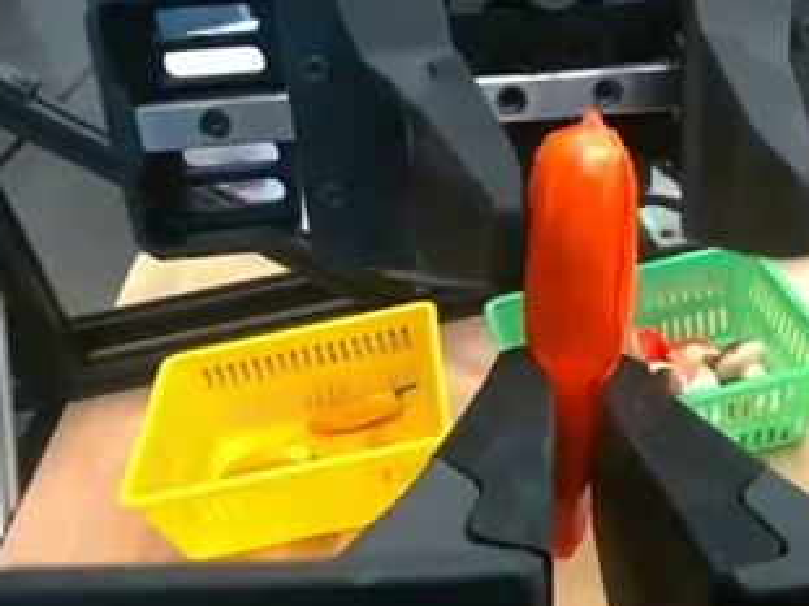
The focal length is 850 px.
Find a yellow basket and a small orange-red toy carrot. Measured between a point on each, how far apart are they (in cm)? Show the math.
Yellow basket: at (243, 391), depth: about 47.2 cm
Small orange-red toy carrot: at (583, 183), depth: about 9.4 cm
Gap across the image: about 17.9 cm
Depth gap = 47.2 - 9.4 = 37.8 cm
Distance = sqrt(gap across the image^2 + depth gap^2) = sqrt(17.9^2 + 37.8^2) = 41.8 cm
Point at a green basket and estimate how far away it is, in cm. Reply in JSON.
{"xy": [716, 295], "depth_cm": 47.0}
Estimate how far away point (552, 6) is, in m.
0.172
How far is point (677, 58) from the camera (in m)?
0.178
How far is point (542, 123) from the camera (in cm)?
17.7
